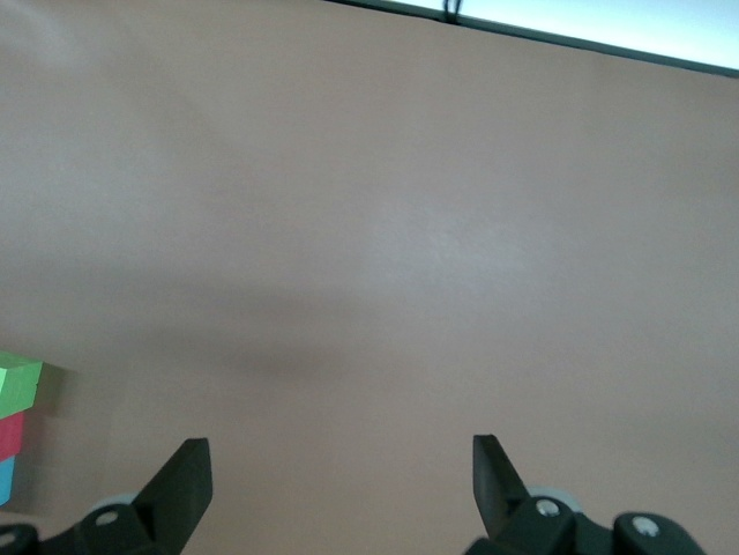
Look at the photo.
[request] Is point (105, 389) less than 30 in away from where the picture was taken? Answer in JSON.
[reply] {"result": true}
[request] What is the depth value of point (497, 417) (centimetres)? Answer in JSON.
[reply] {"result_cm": 55.8}
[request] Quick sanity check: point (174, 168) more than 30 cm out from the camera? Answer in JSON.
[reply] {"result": true}
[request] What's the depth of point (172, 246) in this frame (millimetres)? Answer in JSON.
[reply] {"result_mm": 554}
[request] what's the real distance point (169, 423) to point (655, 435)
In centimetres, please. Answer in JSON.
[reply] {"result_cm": 61.3}
